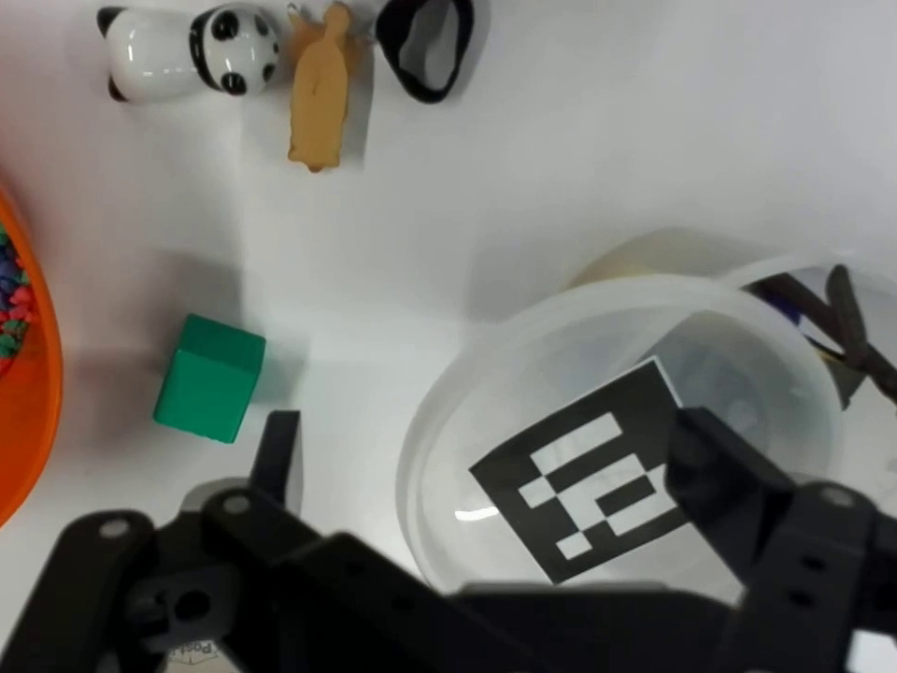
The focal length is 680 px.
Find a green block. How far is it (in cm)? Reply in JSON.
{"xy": [210, 381], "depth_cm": 22.5}
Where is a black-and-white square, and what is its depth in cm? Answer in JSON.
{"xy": [585, 473], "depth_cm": 19.7}
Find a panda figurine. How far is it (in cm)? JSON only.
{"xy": [159, 56], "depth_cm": 19.9}
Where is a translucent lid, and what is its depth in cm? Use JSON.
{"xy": [543, 373], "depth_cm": 18.5}
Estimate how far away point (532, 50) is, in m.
0.218
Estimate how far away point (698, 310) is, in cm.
17.7
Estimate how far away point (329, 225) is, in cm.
23.6
